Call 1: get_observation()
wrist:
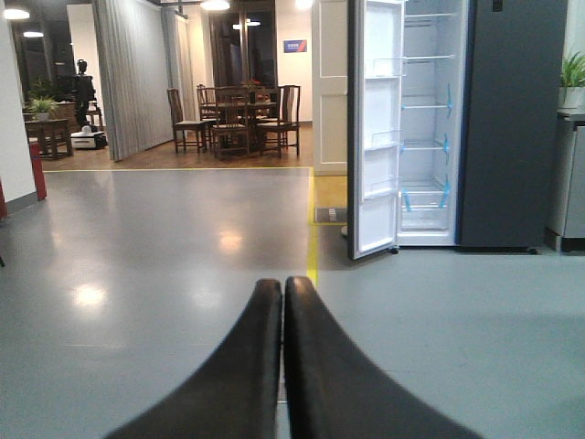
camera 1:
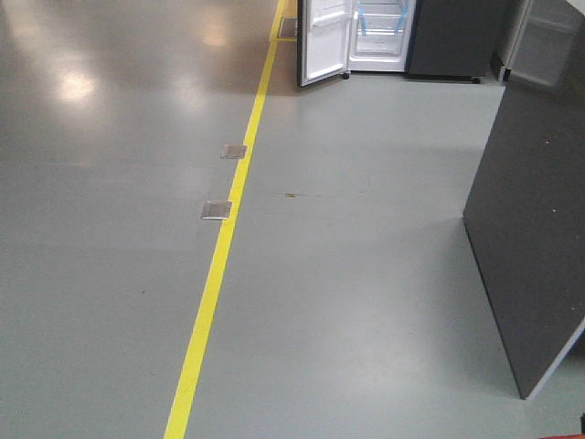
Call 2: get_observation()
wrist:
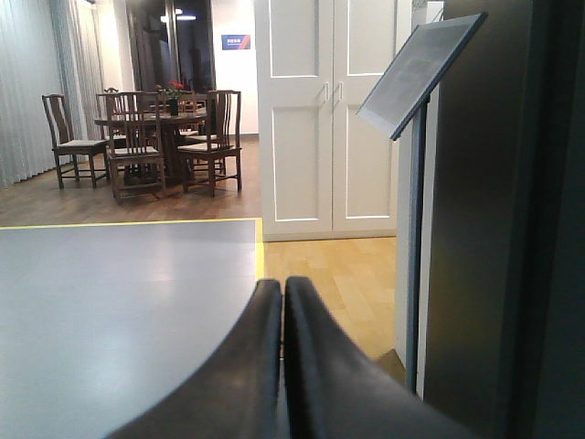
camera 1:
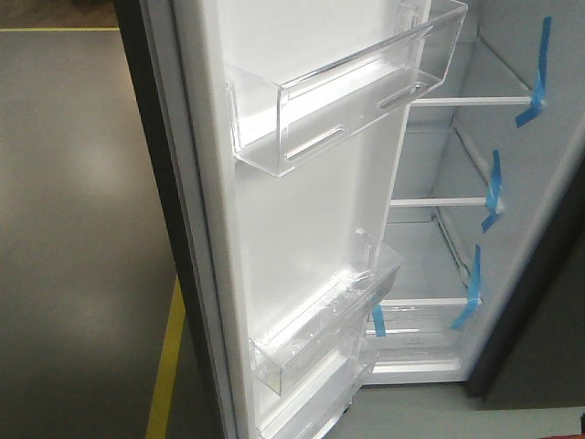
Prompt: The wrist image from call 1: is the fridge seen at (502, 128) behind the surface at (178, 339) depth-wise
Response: Yes

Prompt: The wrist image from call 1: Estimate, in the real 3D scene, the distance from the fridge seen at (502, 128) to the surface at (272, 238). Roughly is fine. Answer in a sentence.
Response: They're about 152cm apart.

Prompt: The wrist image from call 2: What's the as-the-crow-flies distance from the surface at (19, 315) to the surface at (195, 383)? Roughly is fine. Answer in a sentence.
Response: It's about 258cm.

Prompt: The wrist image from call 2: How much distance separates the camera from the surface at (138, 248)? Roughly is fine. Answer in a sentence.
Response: The surface at (138, 248) sits about 310cm away.

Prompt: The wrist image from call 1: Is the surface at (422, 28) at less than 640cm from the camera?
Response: Yes

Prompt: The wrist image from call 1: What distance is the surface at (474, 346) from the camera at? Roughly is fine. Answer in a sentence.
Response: I'd estimate 172cm.

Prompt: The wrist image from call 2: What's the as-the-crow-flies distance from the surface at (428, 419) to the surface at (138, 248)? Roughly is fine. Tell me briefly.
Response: Around 322cm, point to point.

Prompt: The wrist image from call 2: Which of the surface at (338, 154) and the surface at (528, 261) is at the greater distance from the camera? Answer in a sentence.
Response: The surface at (338, 154) sits farther back.

